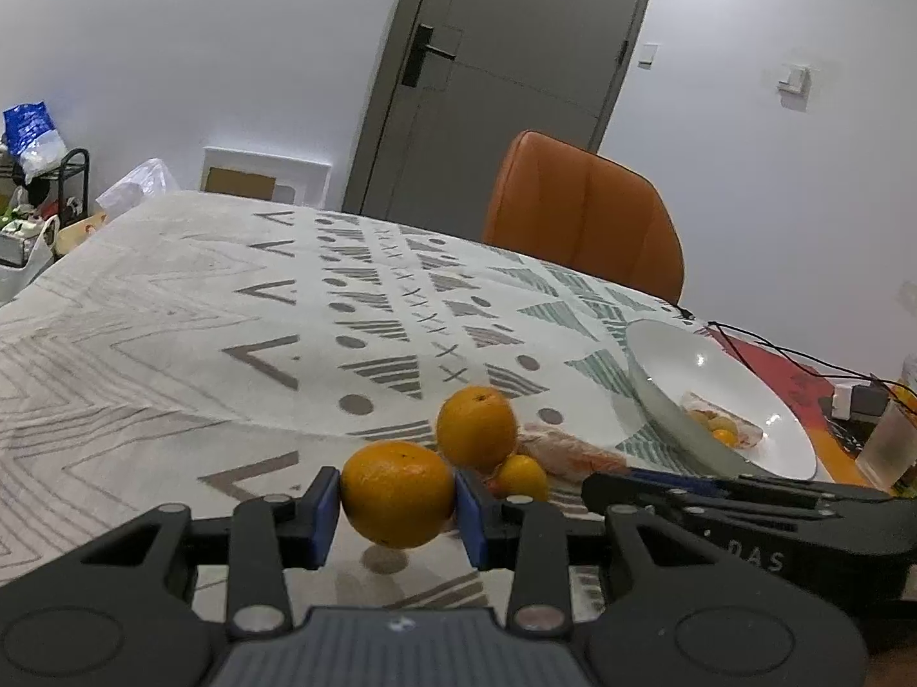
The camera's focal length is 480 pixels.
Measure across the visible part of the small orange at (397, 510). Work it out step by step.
True size ≈ 3.3 cm
Edge pixels: (397, 442), (397, 548)
Size in the image = 548 − 442 = 106 px
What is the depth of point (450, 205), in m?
1.72
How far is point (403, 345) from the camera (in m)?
0.30
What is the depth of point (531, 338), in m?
0.36
